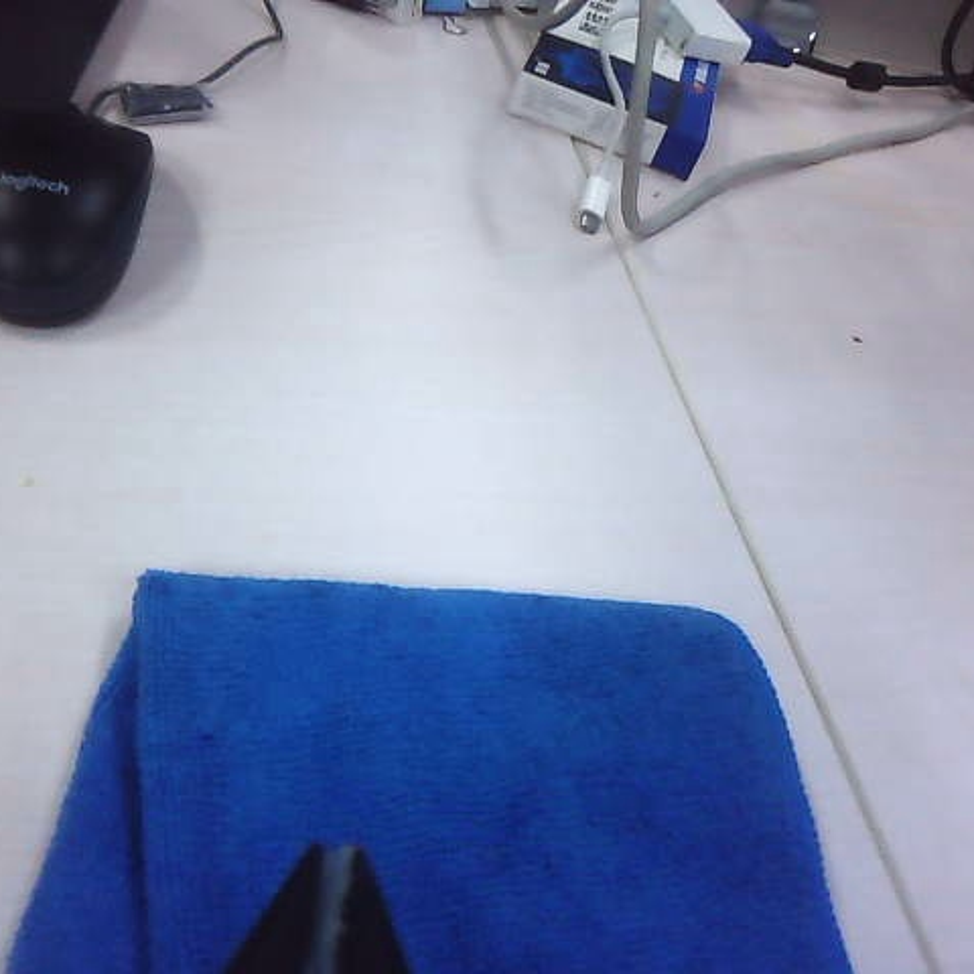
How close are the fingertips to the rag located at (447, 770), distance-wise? 118 mm, roughly.
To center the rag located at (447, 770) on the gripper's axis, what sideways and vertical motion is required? You'd move 13 mm right and 78 mm down.
